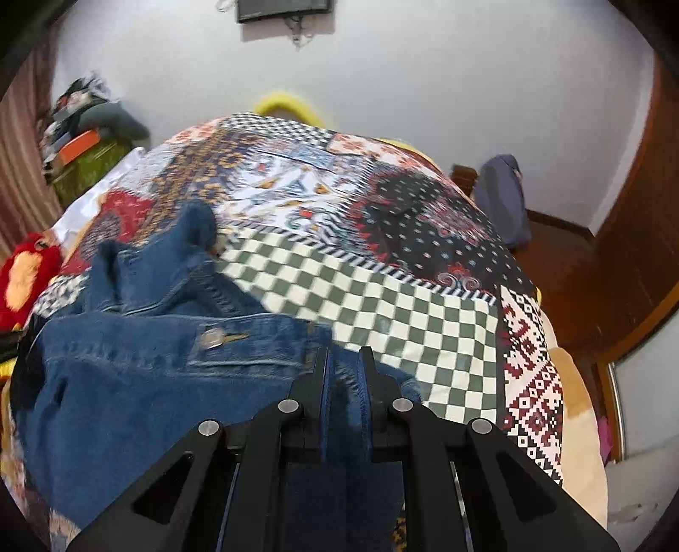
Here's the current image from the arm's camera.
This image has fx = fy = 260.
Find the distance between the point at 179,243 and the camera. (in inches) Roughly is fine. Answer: approx. 7 inches
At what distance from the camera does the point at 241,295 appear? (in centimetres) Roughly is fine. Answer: approx. 19 centimetres
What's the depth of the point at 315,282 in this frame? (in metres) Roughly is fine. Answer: approx. 0.22 metres
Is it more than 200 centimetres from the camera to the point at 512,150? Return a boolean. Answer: false
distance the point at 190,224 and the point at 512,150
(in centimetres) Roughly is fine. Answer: approx. 150 centimetres
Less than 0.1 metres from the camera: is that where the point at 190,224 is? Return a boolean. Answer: false
